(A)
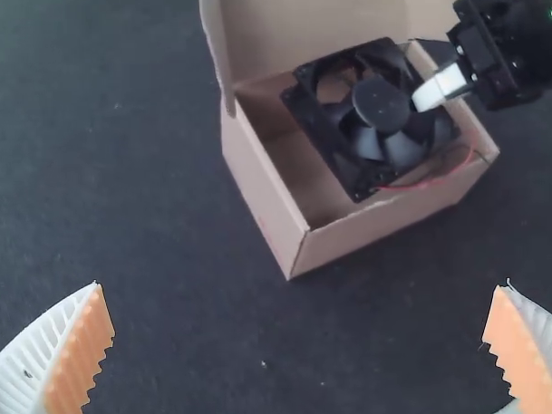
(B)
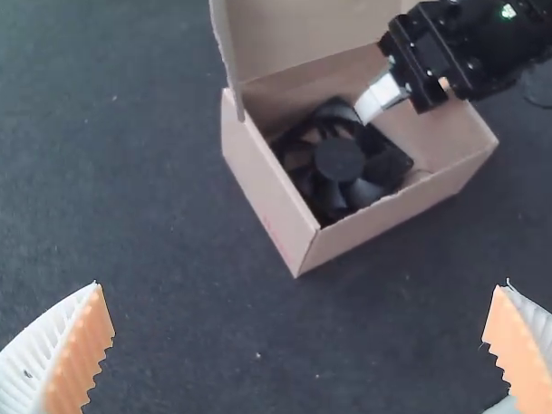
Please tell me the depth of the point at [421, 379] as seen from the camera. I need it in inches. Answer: 14.1 inches
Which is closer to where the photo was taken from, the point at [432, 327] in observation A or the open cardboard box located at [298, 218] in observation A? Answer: the open cardboard box located at [298, 218] in observation A
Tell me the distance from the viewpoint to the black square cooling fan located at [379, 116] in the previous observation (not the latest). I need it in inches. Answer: 11.9 inches
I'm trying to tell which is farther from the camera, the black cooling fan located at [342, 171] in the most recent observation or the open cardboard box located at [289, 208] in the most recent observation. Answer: the black cooling fan
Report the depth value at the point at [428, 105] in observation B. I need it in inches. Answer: 11.8 inches
